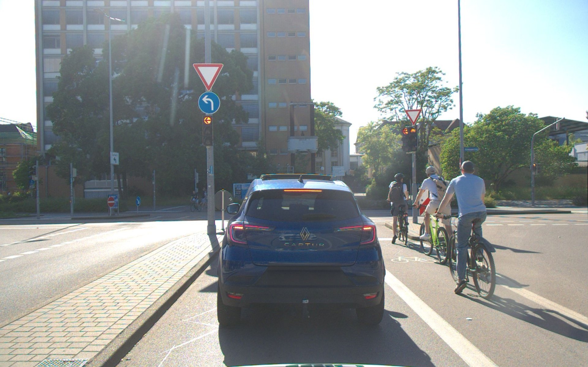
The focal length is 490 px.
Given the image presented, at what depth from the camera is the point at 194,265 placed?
331 inches

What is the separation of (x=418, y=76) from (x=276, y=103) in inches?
921

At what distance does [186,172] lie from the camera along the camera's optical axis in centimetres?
6136

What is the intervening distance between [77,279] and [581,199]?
38562 millimetres

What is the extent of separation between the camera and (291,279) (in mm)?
4936

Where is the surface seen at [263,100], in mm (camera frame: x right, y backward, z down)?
(-5701, -79506, -12265)

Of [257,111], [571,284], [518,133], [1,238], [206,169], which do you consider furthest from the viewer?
[257,111]

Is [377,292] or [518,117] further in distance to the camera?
[518,117]

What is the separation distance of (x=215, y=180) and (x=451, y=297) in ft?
176

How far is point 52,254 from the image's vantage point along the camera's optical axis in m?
11.4

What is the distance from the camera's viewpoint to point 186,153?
51507 millimetres

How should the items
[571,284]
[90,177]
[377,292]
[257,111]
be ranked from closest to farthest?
[377,292]
[571,284]
[90,177]
[257,111]

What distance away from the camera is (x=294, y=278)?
485 centimetres

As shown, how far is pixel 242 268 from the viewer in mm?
4855

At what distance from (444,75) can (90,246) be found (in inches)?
2535

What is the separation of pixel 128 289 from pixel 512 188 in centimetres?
4737

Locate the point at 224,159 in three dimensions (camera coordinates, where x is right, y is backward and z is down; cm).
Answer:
(-910, -6098, -245)

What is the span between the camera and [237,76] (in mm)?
55934

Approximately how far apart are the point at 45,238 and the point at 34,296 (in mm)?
9984

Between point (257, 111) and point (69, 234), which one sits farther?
point (257, 111)

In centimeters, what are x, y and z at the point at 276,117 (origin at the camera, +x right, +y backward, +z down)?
(-356, -7957, -972)

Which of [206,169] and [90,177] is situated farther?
[90,177]

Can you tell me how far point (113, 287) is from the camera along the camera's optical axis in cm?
668
